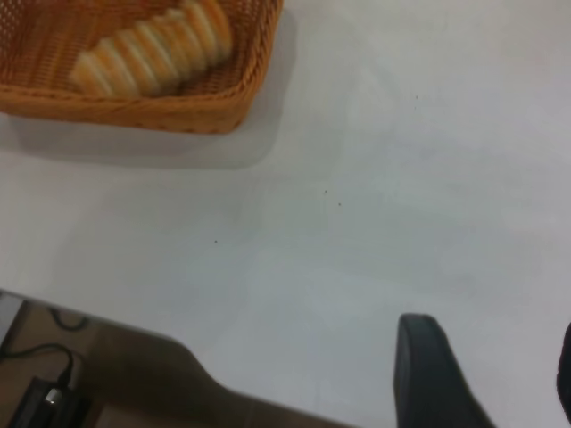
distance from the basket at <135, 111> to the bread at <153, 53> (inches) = 3
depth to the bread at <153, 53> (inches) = 18
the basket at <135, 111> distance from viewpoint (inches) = 16
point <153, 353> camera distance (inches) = 48
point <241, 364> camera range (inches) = 16
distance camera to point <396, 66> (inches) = 21
